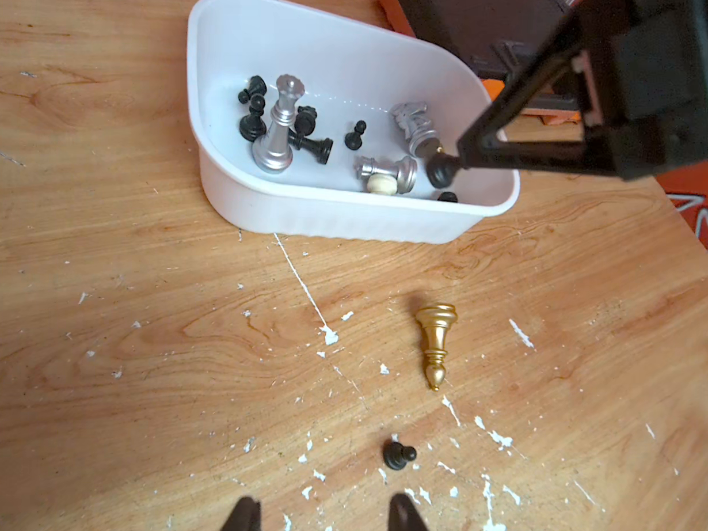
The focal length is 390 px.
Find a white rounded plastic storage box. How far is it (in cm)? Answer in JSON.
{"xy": [364, 69], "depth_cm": 33.6}
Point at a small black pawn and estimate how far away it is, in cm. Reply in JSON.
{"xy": [398, 453], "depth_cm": 23.8}
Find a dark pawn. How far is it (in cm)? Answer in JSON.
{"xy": [302, 143], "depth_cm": 31.1}
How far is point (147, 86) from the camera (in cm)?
29.5
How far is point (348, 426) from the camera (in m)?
0.245
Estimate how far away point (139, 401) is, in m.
0.210
